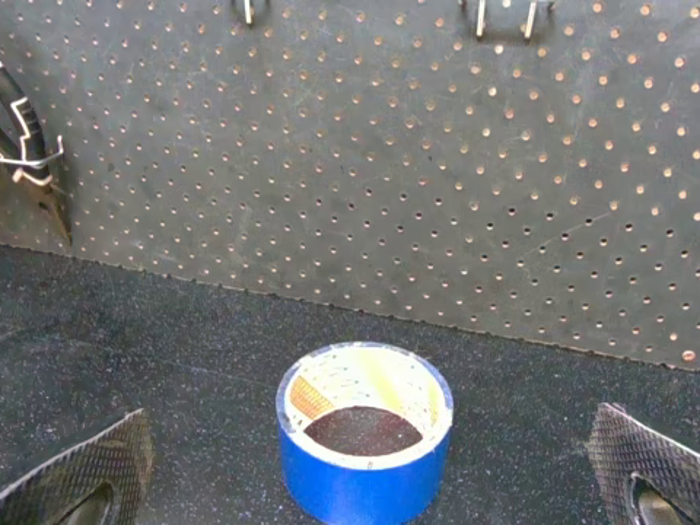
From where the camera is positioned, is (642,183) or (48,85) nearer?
(642,183)

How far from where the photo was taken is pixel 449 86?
30.9 cm

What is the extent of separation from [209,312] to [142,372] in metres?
0.08

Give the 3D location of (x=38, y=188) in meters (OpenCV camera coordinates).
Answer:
(-0.265, -0.063, 0.418)

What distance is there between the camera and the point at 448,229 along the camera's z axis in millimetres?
350

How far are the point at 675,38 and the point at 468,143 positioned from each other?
5.07 inches

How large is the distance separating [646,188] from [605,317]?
0.320ft

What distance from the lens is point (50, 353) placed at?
1.153 feet

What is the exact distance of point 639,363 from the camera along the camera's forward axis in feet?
1.14

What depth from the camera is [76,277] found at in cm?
44.0

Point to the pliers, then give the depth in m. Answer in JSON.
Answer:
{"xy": [31, 130], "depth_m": 0.375}

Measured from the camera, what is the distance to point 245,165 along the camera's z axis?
37.7 cm

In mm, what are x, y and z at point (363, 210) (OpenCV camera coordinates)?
(11, -39, 364)

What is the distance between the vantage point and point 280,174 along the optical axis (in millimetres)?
371

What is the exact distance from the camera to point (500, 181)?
324mm

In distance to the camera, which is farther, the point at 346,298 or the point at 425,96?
the point at 346,298

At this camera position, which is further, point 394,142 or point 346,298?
point 346,298

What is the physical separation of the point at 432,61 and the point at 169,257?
0.28 m
